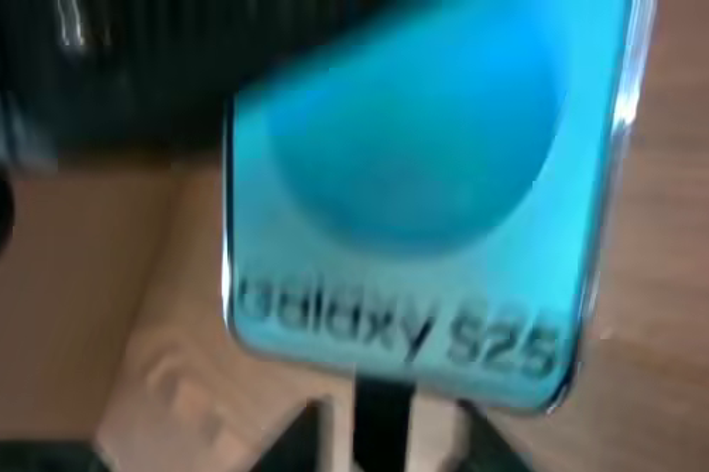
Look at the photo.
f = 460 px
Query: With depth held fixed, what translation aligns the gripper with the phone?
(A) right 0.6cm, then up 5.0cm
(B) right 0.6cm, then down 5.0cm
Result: A
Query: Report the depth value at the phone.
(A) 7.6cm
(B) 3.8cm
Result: A
